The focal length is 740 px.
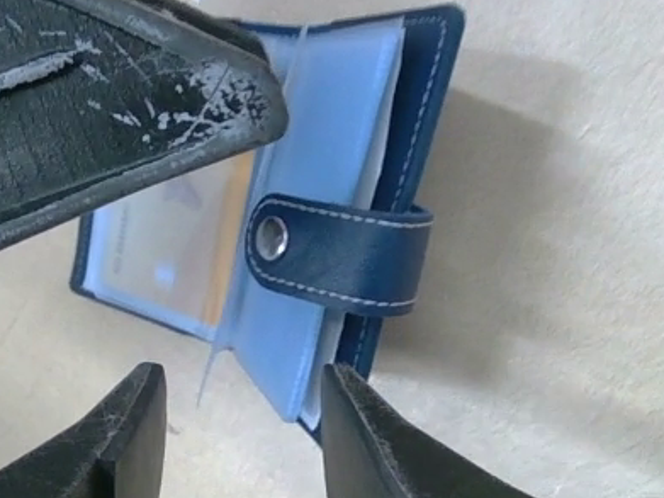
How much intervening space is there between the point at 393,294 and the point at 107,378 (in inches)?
6.19

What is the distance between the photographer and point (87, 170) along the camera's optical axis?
12.2 cm

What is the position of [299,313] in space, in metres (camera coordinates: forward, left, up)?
(0.176, 0.008, -0.016)

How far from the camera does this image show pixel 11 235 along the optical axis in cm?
11.7

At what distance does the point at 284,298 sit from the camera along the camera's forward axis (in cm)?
18.6

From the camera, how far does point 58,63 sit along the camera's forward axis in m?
0.12

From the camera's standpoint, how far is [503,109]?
20.1cm

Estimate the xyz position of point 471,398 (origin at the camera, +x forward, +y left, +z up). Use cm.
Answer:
(20.6, -3.8, -4.1)

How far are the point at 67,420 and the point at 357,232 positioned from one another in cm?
18.6

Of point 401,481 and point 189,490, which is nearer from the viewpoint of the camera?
point 401,481

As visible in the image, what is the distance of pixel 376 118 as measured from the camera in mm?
165

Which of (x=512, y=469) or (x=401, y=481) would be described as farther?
(x=512, y=469)

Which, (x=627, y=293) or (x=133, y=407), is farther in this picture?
(x=627, y=293)

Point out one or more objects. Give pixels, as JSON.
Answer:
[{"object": "see-through pocket", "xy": [328, 138]}]

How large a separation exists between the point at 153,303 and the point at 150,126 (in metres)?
0.14

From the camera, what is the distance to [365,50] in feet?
0.56

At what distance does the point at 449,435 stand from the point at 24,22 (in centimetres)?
15.2

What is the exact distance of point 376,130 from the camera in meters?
0.17
